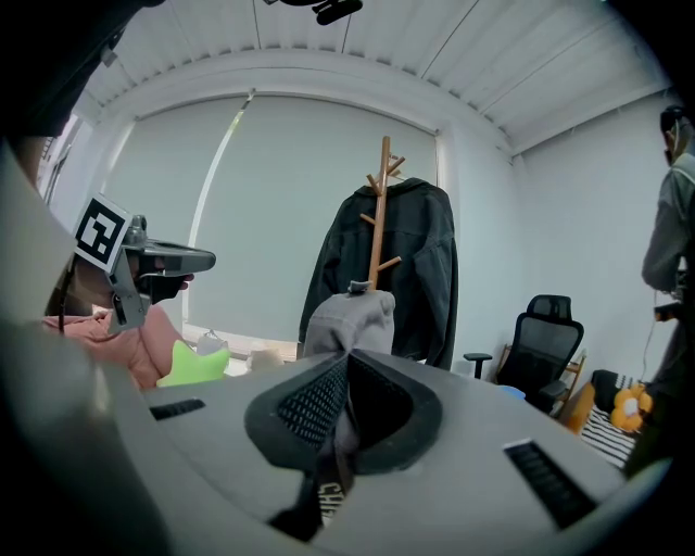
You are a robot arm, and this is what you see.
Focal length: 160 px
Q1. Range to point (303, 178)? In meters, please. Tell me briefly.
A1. The depth of point (303, 178) is 1.076 m.

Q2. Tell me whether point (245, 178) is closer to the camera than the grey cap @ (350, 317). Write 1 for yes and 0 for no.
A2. 0

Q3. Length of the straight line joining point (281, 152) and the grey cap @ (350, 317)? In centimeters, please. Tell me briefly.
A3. The 3D distance between point (281, 152) and the grey cap @ (350, 317) comes to 142.7 cm.

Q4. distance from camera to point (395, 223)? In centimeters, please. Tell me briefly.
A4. Along the camera's viewing axis, point (395, 223) is 58.6 cm out.

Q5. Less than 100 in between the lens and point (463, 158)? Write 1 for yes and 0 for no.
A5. 1

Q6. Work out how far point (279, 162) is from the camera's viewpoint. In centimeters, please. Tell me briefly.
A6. The distance from the camera to point (279, 162) is 104.0 cm.

